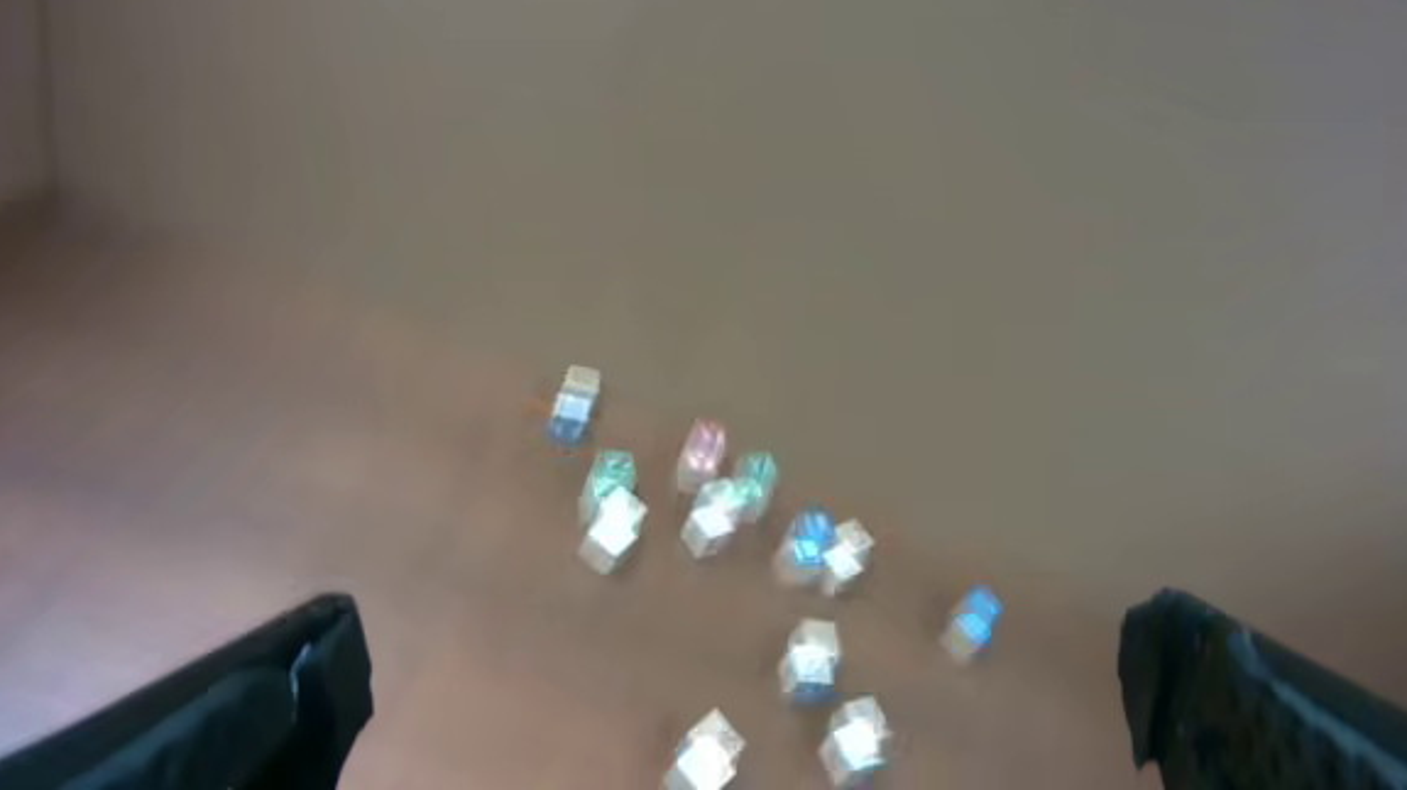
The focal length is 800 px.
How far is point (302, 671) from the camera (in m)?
0.081
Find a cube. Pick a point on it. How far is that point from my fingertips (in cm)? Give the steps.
Where the fingertips would meet: pixel (750, 633), depth ~ 9.5 cm
Cube: pixel (977, 617), depth ~ 70.1 cm
Ahead = object depth - fingertip depth = 70.1 - 9.5 = 60.6 cm
Right of the fingertips ~ 19.5 cm
Down from the fingertips ~ 20.1 cm
Distance = sqrt(ahead**2 + right**2 + down**2) = sqrt(60.6**2 + 19.5**2 + 20.1**2) = 66.8 cm
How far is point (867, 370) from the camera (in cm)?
70.2
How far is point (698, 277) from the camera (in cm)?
66.8
